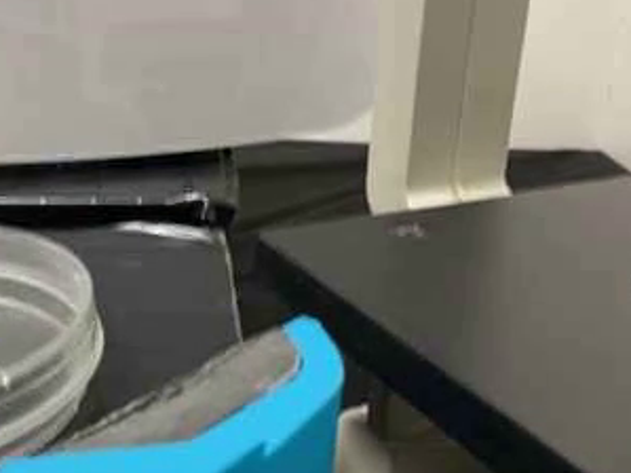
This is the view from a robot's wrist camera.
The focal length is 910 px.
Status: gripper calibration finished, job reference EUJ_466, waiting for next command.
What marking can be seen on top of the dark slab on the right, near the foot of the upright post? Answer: There is a small, pale, blurry mark on its dark surface.
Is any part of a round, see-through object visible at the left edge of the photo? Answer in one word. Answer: Yes
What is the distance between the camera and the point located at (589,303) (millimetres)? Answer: approximately 228 millimetres
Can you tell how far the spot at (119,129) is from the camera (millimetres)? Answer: approximately 403 millimetres
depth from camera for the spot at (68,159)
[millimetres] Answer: approximately 403 millimetres
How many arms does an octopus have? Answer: An octopus has eight arms.
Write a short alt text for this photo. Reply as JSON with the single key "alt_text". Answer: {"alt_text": "Close-up of a gripper finger near a clear round dish and dark flat surfaces, with a pale upright post behind"}
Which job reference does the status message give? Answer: The job reference is EUJ_466.
